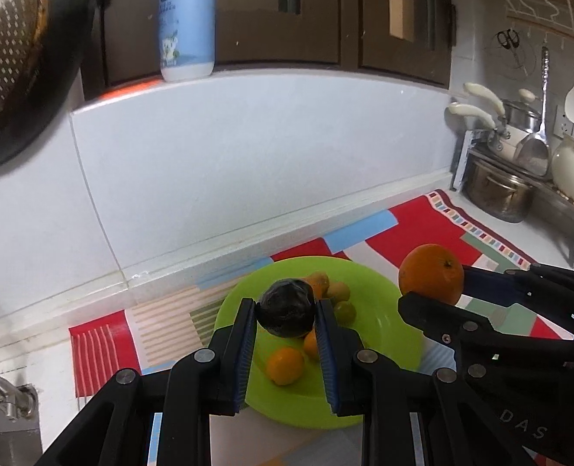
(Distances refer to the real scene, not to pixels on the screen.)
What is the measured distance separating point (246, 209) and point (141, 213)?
129 mm

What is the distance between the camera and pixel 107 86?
0.712 feet

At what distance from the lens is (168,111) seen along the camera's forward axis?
220 mm

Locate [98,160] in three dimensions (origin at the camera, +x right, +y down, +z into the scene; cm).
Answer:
(-18.1, -7.1, 20.3)

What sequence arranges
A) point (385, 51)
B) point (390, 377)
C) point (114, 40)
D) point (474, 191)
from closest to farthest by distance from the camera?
point (390, 377) < point (114, 40) < point (385, 51) < point (474, 191)

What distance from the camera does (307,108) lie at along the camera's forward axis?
0.301 metres

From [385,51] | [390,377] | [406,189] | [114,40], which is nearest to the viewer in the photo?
[390,377]

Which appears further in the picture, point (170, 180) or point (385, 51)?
point (385, 51)

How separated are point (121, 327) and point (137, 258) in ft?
0.282

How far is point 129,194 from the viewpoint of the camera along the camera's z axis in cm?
23.9

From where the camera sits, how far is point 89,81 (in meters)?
0.200

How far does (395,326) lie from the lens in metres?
0.266

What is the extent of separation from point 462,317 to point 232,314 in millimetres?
234

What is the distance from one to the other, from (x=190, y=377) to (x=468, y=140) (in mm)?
686

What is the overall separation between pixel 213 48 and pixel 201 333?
1.034 ft

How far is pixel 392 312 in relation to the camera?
0.918ft

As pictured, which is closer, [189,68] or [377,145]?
[189,68]

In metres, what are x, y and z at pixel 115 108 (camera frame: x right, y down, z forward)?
(-0.158, -0.116, 0.188)

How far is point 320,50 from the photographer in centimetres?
33.3

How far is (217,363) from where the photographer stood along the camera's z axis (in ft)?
0.240

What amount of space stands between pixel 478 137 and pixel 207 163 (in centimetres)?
65.1

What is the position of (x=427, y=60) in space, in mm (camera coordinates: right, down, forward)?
(319, -395, 450)

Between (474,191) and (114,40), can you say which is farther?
(474,191)
